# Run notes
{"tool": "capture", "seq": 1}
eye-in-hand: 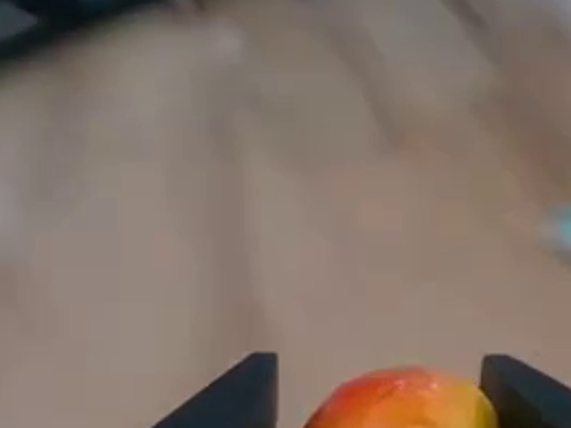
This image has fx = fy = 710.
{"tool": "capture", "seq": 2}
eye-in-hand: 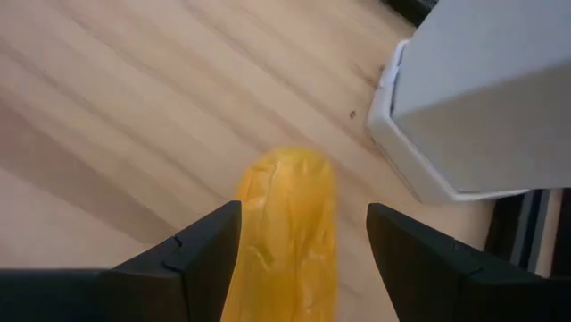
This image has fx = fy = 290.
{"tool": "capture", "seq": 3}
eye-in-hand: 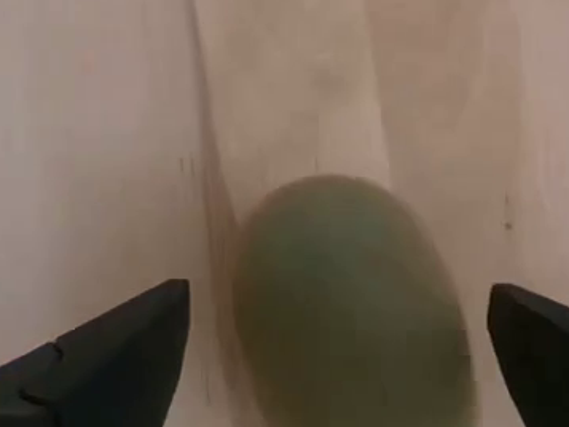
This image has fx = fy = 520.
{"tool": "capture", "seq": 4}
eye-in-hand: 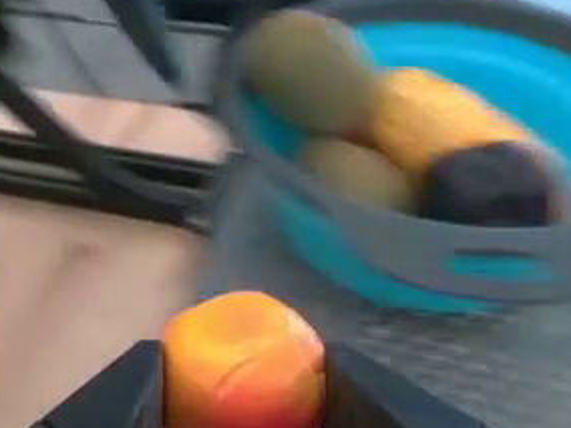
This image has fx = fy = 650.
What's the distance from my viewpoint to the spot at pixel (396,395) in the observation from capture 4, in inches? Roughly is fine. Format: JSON {"answer_in": 3}
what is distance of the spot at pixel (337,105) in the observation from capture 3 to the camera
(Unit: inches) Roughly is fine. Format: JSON {"answer_in": 6}
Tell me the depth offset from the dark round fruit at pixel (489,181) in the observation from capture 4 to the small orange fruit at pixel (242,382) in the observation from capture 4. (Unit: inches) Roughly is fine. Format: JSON {"answer_in": -7}
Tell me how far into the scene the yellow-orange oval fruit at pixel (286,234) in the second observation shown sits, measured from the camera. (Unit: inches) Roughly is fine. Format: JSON {"answer_in": 5}
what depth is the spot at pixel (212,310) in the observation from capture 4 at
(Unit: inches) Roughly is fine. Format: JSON {"answer_in": 4}
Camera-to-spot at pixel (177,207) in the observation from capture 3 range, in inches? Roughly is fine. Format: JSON {"answer_in": 5}
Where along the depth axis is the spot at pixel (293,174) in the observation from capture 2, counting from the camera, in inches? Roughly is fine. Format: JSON {"answer_in": 5}
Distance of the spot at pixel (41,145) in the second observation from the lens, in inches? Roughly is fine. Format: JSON {"answer_in": 6}
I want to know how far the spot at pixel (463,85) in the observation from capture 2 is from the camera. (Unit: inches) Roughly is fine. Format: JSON {"answer_in": 5}
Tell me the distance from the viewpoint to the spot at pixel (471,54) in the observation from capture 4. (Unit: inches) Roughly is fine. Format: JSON {"answer_in": 14}
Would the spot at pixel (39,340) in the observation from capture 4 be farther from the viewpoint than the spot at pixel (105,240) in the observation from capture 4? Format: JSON {"answer": false}
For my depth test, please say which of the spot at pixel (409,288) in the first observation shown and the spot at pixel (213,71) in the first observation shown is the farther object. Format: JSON {"answer": "spot at pixel (213,71) in the first observation shown"}
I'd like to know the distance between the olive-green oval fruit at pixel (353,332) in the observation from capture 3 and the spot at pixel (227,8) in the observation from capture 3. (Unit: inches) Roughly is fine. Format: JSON {"answer_in": 4}
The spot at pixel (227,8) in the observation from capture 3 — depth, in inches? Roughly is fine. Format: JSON {"answer_in": 5}
